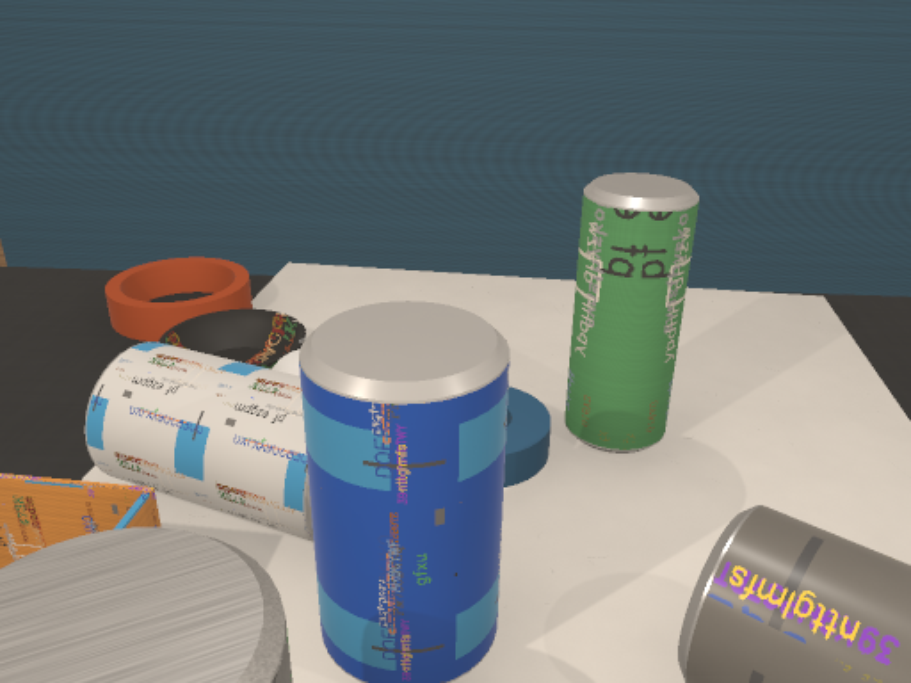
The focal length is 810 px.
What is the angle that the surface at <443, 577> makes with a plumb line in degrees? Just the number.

0

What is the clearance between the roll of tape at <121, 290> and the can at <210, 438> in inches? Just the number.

4.7

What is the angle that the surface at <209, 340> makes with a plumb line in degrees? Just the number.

45

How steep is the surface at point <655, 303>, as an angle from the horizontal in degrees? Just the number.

90

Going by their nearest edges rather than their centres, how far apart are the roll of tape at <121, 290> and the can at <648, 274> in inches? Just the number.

9.4

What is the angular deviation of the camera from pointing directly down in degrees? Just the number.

64

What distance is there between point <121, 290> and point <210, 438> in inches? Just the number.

10.5

